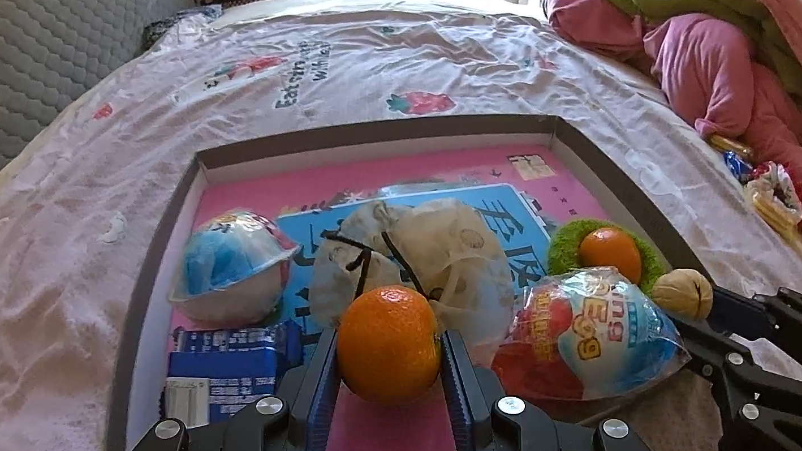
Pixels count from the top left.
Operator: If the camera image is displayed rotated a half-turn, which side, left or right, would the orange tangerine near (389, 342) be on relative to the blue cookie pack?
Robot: left
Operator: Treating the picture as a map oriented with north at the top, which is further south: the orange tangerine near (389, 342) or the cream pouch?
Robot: the orange tangerine
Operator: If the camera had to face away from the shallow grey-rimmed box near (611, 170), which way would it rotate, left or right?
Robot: left
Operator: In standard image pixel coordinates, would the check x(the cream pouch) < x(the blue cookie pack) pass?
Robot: no
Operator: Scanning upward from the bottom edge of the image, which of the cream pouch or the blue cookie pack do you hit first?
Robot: the blue cookie pack
